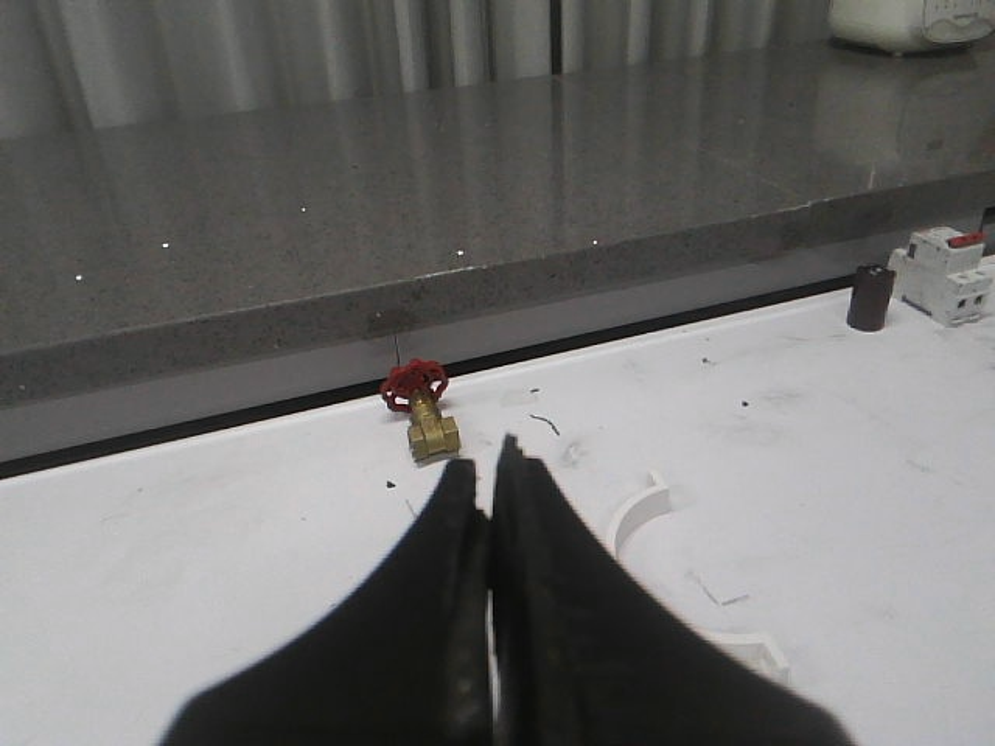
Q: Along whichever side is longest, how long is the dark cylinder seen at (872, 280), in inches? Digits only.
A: 2.3
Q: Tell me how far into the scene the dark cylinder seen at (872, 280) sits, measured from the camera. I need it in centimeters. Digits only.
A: 64.2
